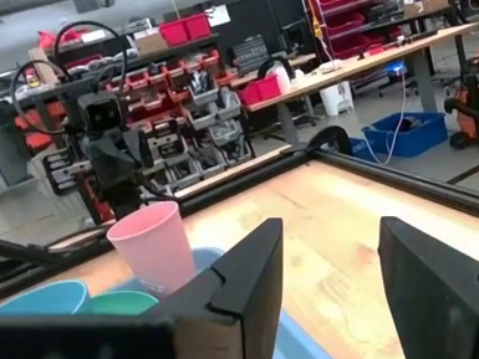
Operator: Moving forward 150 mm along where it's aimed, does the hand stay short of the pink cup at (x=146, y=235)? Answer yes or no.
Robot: Yes.
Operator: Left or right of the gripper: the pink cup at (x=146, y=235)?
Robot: The pink cup at (x=146, y=235)? left.
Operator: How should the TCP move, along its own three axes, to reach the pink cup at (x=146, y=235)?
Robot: You'd move 164 mm left, 166 mm down and 276 mm forward.
